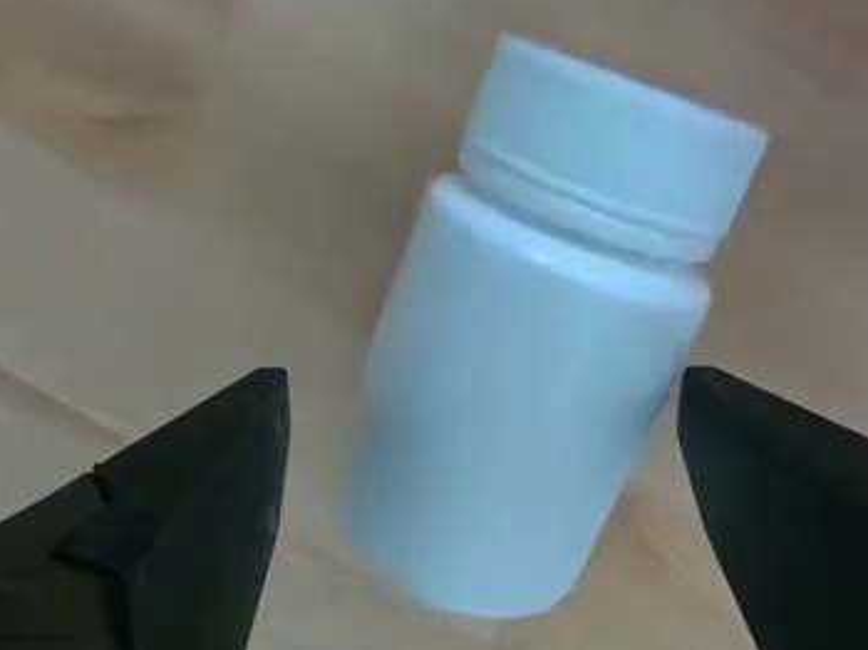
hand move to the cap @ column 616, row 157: 1.0 cm right, 3.6 cm up, 0.8 cm back
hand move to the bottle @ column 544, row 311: 0.3 cm right, 1.9 cm up, 1.0 cm back
